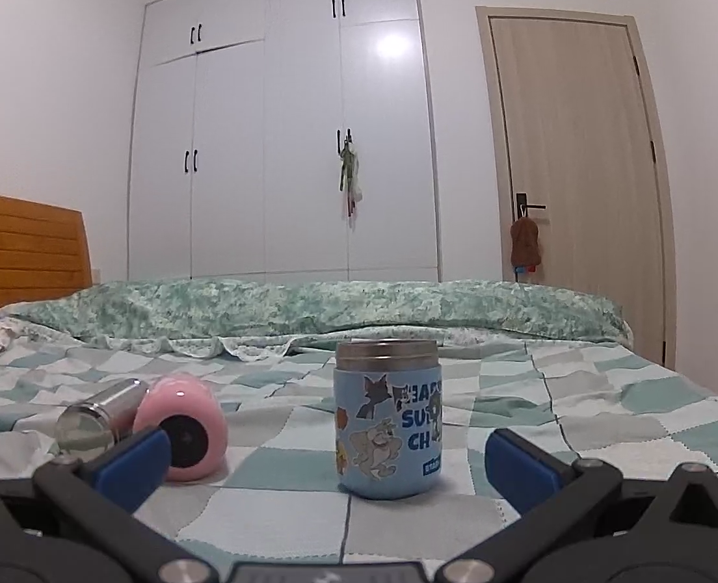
Input: Need to know the nearer one: point column 522, row 116 or the blue cup. Reply in plain English. Write "n/a" for anything that's not in the picture.
Output: Depth-wise, of point column 522, row 116 and the blue cup, the nearer is the blue cup.
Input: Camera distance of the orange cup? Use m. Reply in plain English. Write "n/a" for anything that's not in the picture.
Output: n/a
Input: Point column 298, row 151 from point column 223, row 160, distance? Use m. Reply in plain English.
Output: The estimated distance from point column 223, row 160 to point column 298, row 151 is 0.43 metres.
Input: In this picture, how far from the camera is point column 345, row 205? Use m. Reply in plain English.
Output: From the lens, point column 345, row 205 is about 2.39 metres away.
